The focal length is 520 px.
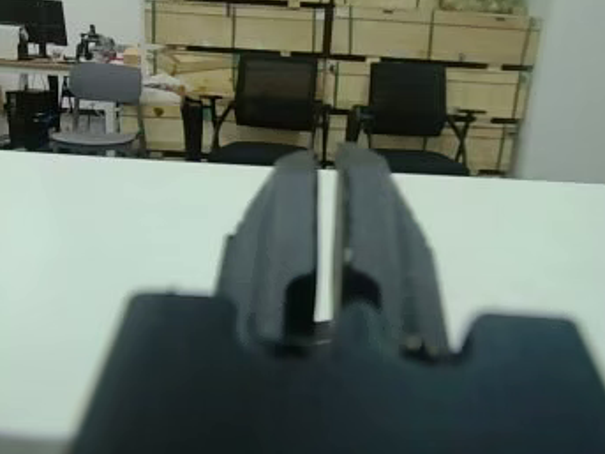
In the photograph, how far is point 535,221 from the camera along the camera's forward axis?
0.468 meters

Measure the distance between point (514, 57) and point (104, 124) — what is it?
6.685ft

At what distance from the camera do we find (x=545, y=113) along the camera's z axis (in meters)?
2.333

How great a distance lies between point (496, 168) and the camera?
257.0cm

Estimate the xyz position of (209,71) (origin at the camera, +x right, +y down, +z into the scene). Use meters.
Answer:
(-0.462, -0.770, 2.564)

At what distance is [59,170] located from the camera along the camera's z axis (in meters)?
0.564

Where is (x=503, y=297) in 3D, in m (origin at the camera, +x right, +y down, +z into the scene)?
(0.123, 0.043, 0.317)

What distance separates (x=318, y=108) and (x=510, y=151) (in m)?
0.990

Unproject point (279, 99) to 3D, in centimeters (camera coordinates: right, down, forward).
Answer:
(-10.2, -56.7, 230.2)

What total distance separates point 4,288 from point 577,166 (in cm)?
253.7

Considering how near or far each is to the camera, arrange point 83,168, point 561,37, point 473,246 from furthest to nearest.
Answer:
1. point 561,37
2. point 83,168
3. point 473,246

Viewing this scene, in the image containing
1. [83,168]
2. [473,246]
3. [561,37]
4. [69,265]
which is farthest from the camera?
[561,37]

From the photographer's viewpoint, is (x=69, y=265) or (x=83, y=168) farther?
(x=83, y=168)

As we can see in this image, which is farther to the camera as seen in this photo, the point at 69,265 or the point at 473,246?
the point at 473,246

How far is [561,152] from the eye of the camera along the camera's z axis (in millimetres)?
2359

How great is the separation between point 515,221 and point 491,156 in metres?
2.251

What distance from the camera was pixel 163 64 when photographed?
2.597 metres

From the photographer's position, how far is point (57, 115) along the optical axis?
2.753 m

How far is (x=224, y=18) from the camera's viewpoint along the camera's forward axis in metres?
2.559

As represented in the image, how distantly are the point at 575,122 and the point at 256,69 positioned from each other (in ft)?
4.809

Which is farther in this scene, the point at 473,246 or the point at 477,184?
the point at 477,184

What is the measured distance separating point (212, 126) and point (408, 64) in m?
0.932

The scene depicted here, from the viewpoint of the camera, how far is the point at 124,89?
7.640 ft
